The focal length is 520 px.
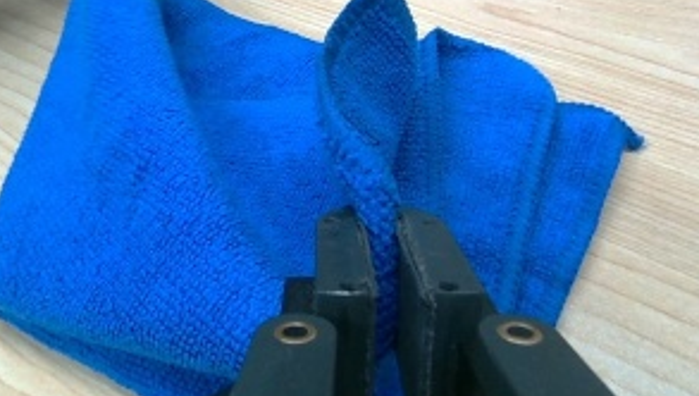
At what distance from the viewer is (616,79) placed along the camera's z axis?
0.188 m

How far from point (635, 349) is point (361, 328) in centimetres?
8.9

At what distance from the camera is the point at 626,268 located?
0.143m

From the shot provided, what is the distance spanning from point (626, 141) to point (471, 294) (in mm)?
118

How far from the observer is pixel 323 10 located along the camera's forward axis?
0.779 ft

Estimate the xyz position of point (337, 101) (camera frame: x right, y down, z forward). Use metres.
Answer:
(-0.003, -0.024, 0.132)

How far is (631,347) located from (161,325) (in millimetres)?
115

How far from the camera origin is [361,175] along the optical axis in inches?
4.36

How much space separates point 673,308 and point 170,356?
0.126 metres

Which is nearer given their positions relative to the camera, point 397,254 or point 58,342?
point 397,254

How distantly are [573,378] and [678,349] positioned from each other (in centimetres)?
8.9

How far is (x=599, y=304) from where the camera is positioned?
0.452 ft

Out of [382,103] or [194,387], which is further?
[382,103]

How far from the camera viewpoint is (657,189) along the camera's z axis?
0.158 metres

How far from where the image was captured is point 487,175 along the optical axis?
162 millimetres

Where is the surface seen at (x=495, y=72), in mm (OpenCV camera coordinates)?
(52, -45, 189)

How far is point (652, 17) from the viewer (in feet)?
0.681

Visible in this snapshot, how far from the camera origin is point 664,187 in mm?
158

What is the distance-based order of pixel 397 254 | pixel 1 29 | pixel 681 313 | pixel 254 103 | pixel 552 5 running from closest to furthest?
1. pixel 397 254
2. pixel 681 313
3. pixel 254 103
4. pixel 552 5
5. pixel 1 29

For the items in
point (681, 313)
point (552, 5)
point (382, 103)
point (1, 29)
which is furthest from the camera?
point (1, 29)

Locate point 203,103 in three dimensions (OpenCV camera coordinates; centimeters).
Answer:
(-5.6, -3.6, 19.7)

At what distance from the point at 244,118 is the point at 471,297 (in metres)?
0.130

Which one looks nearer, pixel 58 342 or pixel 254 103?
pixel 58 342
